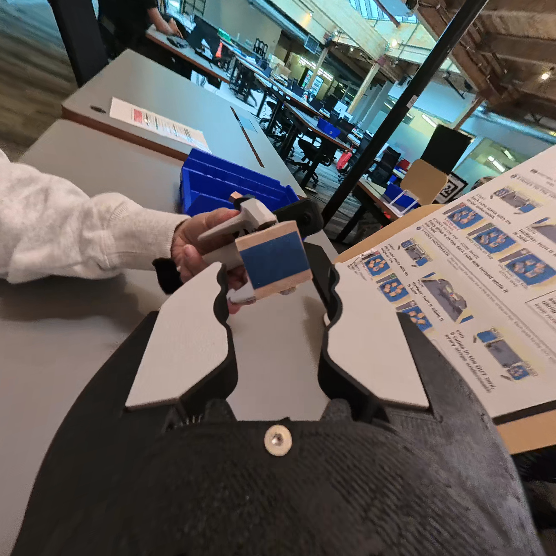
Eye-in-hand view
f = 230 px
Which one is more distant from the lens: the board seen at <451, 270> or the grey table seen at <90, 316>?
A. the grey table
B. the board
B
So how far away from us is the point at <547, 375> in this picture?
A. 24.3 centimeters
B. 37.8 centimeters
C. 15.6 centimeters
A
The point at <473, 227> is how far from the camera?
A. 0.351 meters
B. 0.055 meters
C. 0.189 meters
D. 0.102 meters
A
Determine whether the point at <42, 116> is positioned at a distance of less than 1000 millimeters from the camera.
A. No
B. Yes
A
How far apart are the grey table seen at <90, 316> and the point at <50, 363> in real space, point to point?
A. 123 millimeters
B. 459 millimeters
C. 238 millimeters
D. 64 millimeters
D
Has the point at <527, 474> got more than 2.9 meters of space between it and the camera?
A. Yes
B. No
B
